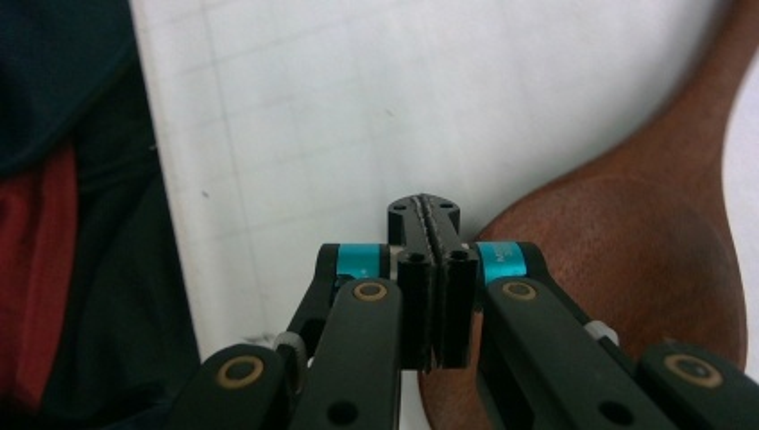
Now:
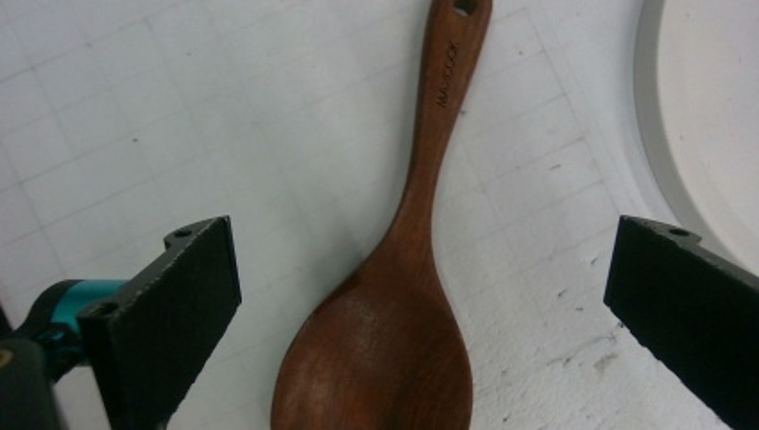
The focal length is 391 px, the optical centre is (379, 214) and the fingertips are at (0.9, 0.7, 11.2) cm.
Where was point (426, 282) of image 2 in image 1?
[704, 198]
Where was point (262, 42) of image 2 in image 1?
out of view
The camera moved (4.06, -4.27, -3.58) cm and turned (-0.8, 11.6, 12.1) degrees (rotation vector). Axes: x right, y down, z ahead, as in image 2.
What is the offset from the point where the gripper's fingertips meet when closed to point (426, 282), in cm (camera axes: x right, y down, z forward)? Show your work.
Match in image 1: (704, 198)
Lens distortion: small
Without the rotation = (704, 198) rotated by (0.8, -11.6, -12.1) degrees = (580, 143)
Shift in x = 580 − 426 = 154 px
Pixels from centre = 580 − 379 = 201 px
Depth = (focal length × move right − pixels from centre × move ahead) ÷ shift = (391 × 4.06 − 201 × (-3.58)) ÷ 154 = (1587.46 − (-719.58)) ÷ 154 = 2307.04 ÷ 154 = 15.0 cm
Right of the camera = (x − centre x) × depth ÷ focal length = (426 − 379) × 15.0 ÷ 391 = 1.8 cm
Down from the camera = (y − centre y) × depth ÷ focal length = (282 − 214) × 15.0 ÷ 391 = 2.6 cm
From the fingertips = (right, down, depth) − fingertips = (1.8, 2.6, 15.0) − (0.9, 0.7, 11.2) = (0.9, 1.9, 3.8) cm
Would the fingertips close on that exact spot? no
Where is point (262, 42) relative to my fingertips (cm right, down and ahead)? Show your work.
Match in image 1: out of view, so can't triangulate
Estimated depth ≈ 15.0 cm
Right of the camera = (x − centre x) × depth ÷ focal length = (262 − 379) × 15.0 ÷ 391 = -4.5 cm
Down from the camera = (y − centre y) × depth ÷ focal length = (42 − 214) × 15.0 ÷ 391 = -6.6 cm
From the fingertips = (right, down, depth) − fingertips = (-4.5, -6.6, 15.0) − (0.9, 0.7, 11.2) = (-5.4, -7.3, 3.8) cm
Would the fingertips close on that exact spot? no
